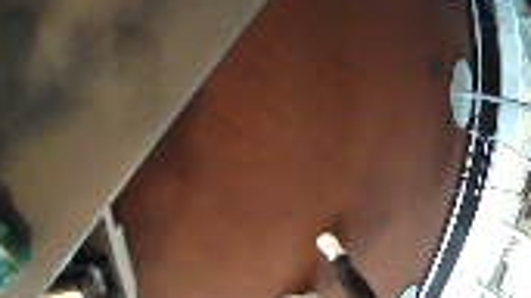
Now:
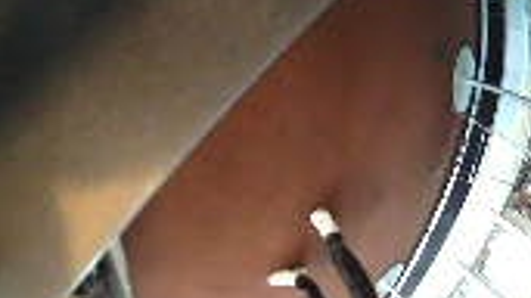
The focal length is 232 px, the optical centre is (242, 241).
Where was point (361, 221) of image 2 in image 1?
[370, 245]
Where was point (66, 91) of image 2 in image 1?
[63, 132]
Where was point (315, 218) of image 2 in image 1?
[321, 243]
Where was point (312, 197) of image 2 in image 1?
[317, 222]
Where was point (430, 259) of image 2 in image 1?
[444, 278]
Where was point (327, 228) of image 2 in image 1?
[334, 251]
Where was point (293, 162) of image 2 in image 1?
[296, 188]
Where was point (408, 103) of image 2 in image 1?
[408, 123]
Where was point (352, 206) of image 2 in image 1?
[359, 230]
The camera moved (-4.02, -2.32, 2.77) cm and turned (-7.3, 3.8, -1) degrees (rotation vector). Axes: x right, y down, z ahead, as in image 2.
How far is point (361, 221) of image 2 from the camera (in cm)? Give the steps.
In image 1: (370, 245)
Lens distortion: too large to triangulate
Estimated depth ≈ 154.6 cm
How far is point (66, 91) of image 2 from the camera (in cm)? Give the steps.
In image 1: (63, 132)
Lens distortion: too large to triangulate
Estimated depth ≈ 3.6 cm
